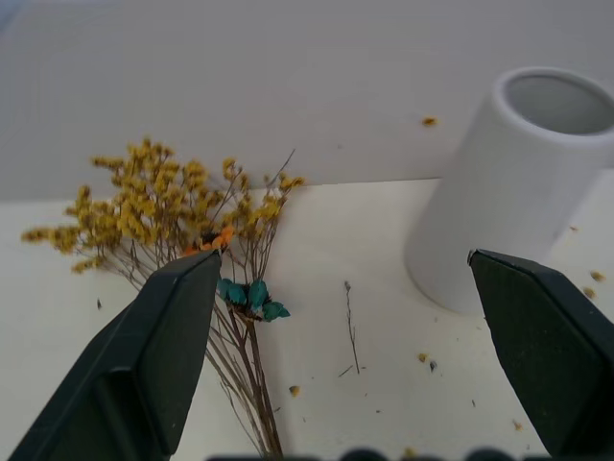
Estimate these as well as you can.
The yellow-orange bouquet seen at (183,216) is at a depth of 26 centimetres.
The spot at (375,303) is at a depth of 27 centimetres.
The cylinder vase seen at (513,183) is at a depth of 18 centimetres.
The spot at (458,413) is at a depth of 22 centimetres.
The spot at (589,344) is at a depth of 6 centimetres.
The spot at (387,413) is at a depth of 23 centimetres.
